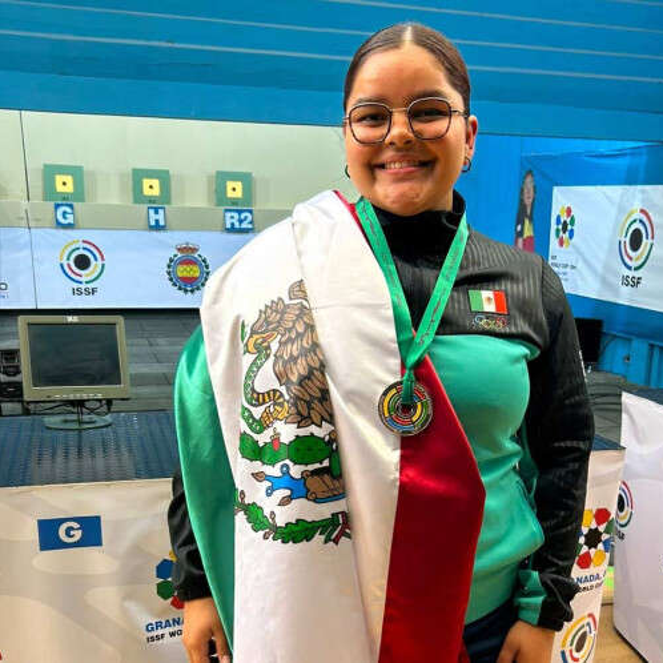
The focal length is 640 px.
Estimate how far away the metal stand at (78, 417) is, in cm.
160.5
